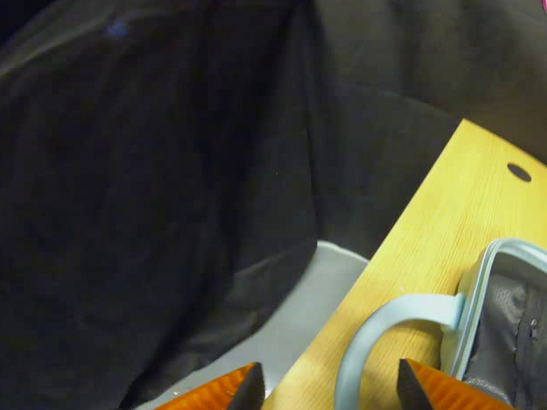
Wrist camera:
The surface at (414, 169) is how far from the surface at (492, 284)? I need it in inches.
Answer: 18.8 in or so.
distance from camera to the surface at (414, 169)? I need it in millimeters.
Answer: The surface at (414, 169) sits about 597 mm away.
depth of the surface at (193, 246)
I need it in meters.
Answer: Approximately 0.484 m.
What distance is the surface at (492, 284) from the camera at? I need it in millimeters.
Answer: The depth is 174 mm.
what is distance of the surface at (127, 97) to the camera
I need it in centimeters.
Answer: It's about 27.7 cm away.
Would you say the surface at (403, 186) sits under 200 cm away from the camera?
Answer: Yes
